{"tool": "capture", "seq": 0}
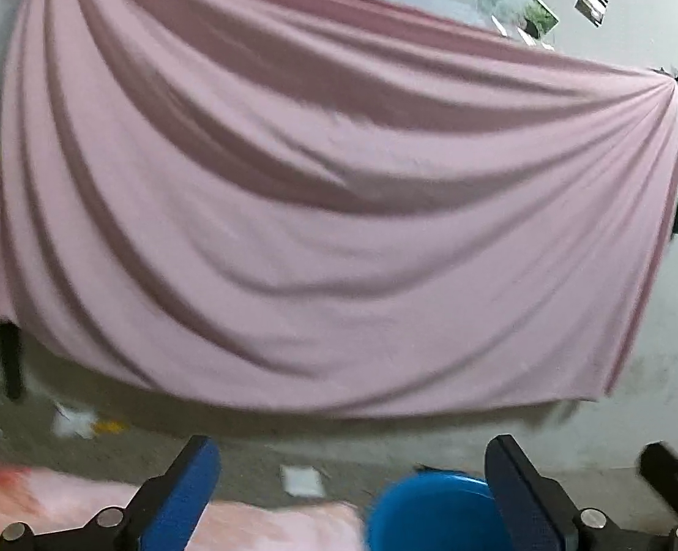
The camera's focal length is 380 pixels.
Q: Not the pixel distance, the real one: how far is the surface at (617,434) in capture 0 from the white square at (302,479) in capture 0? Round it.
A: Roughly 131 cm in a straight line.
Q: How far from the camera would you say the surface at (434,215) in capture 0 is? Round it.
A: About 81 cm.
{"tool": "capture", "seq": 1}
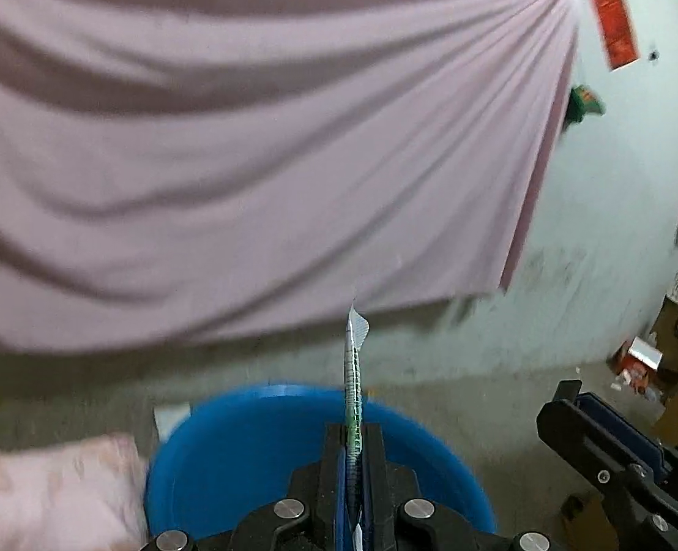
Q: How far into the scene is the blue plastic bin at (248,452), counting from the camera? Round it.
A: The depth is 32 cm.
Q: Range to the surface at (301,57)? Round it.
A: That's 64 cm.
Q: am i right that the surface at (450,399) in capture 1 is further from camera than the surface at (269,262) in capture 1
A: Yes.
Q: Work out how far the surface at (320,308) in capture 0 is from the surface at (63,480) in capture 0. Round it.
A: 62 cm or so.
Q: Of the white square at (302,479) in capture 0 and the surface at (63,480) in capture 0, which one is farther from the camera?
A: The farther one is the white square at (302,479) in capture 0.
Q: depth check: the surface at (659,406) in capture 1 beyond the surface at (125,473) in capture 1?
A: Yes.
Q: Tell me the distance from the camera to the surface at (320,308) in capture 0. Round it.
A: The surface at (320,308) in capture 0 sits about 80 cm away.
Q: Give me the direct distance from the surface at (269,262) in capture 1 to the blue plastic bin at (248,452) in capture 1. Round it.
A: Around 48 cm.
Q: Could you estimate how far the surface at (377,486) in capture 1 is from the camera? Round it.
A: Maybe 8 cm.
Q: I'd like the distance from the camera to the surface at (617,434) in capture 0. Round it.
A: I'd say 115 cm.
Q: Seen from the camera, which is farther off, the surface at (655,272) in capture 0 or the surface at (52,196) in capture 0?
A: The surface at (655,272) in capture 0 lies farther out.
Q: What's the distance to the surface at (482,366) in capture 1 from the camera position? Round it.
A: I'd say 137 cm.
